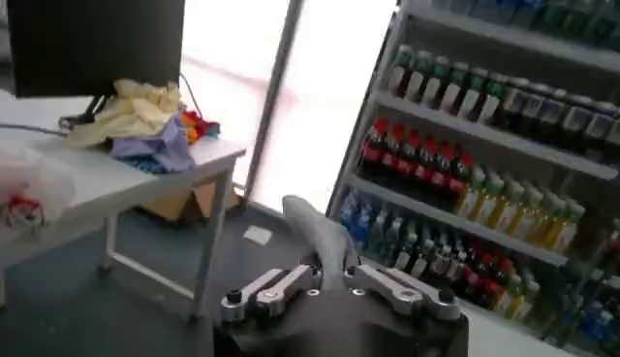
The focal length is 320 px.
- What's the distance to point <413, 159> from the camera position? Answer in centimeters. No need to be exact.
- Somewhere near 130 centimeters.
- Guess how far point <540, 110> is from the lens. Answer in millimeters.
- Maybe 1167 millimeters.
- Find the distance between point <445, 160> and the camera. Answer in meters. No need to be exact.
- Its depth is about 1.27 meters.
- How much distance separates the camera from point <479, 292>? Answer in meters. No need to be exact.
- It's about 1.32 meters away.
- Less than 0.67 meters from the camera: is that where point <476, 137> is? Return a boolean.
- False
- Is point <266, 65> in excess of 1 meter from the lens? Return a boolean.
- True
